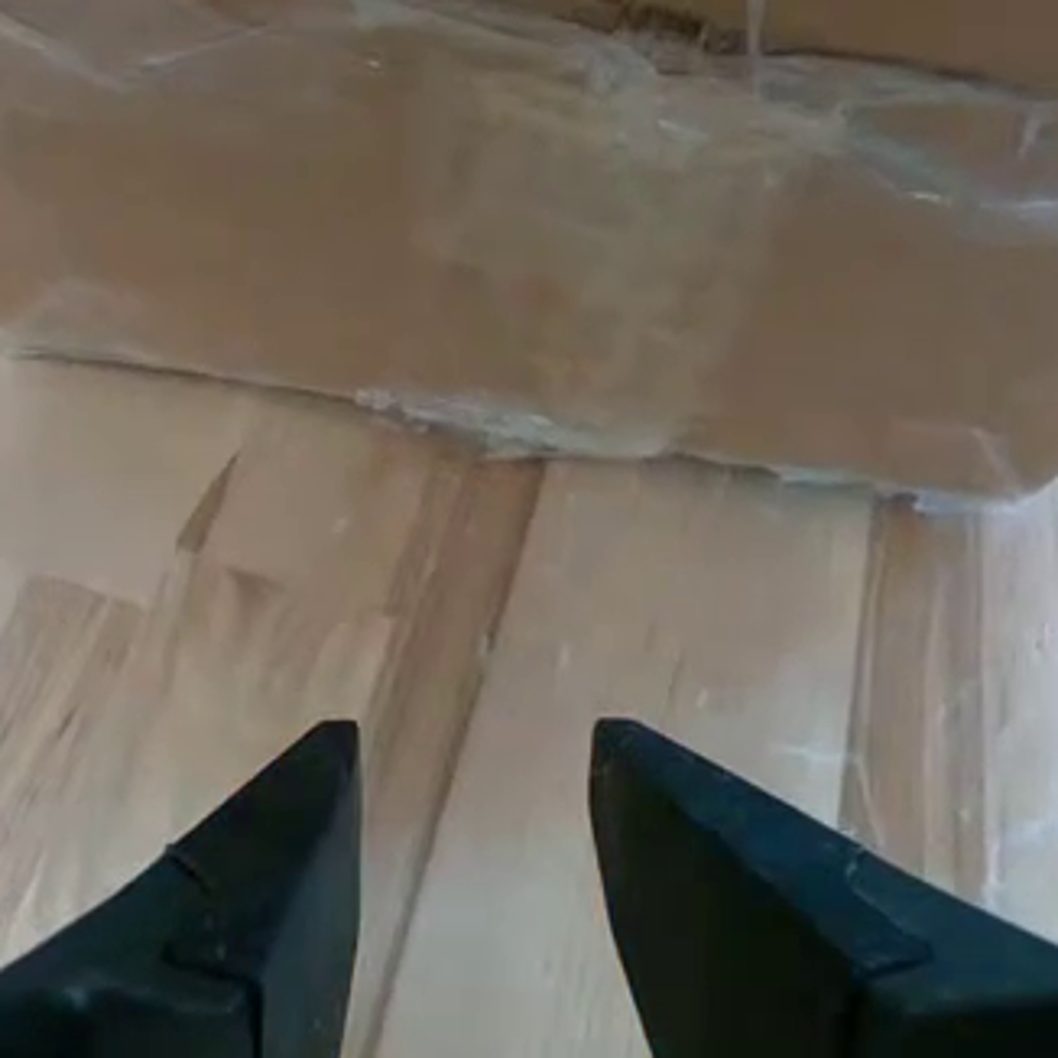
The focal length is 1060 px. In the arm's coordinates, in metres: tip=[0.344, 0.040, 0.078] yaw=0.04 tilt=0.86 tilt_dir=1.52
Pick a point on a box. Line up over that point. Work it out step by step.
Box: at (618, 241)
Where the gripper would land: (408, 928)
Offset right in the picture ≈ 0.024 m
Offset up in the picture ≈ 0.086 m
Picture right, in the arm's axes = (cos(yaw), sin(yaw)) = (cos(0.04), sin(0.04)) = (0.999, 0.040)
Picture up, in the arm's axes = (-sin(yaw), cos(yaw)) = (-0.040, 0.999)
Move = offset right · picture right + offset up · picture up = 0.024 · (0.999, 0.040) + 0.086 · (-0.040, 0.999) = (0.021, 0.087) m
Target = tip + move = (0.344, 0.040) + (0.021, 0.087) = (0.365, 0.127) m
Length of the move = √(0.021² + 0.087²) = 0.089 m
Already lined up (within 0.02 m)? 0.089 ≥ 0.02, so no
